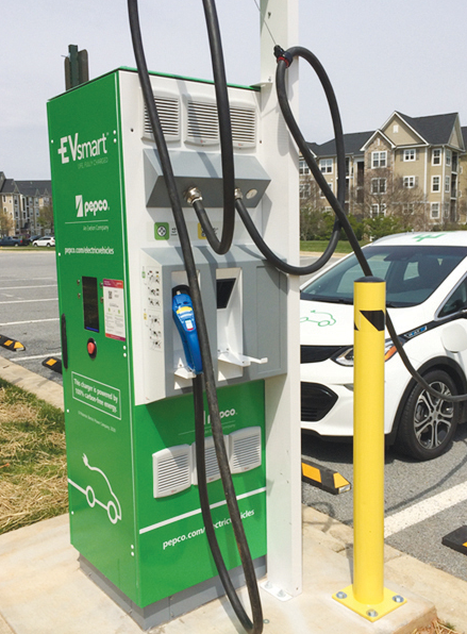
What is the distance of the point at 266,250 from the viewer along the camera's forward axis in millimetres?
2603

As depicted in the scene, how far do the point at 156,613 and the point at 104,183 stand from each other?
182cm

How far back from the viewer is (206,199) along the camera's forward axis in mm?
2687

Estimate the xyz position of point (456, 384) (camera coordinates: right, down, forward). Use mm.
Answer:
(1748, 528, 5124)

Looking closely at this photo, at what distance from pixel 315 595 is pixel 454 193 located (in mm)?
67466

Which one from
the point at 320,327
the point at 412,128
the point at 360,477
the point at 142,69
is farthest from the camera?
the point at 412,128

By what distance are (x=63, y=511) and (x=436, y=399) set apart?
8.97 ft

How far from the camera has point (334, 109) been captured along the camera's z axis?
8.99 feet

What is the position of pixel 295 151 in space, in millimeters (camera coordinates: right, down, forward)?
(260, -697, 2767)

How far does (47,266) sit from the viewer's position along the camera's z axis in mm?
26687

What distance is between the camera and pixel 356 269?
6073 mm

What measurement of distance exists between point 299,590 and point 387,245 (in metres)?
3.81

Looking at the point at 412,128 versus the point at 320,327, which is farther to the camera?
the point at 412,128

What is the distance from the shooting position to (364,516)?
2808 mm

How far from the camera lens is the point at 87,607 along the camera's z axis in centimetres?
295

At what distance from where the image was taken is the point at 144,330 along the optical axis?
260 centimetres

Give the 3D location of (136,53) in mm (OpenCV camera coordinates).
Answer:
(-350, -952, 2383)

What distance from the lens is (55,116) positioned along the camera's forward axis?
2.96 metres

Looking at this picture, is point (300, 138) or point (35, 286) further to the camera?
point (35, 286)

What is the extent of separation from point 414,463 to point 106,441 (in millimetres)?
2771

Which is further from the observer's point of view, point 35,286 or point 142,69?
point 35,286

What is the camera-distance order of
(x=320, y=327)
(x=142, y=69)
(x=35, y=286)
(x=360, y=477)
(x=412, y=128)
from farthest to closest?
(x=412, y=128), (x=35, y=286), (x=320, y=327), (x=360, y=477), (x=142, y=69)

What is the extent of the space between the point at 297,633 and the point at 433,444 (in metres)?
2.50
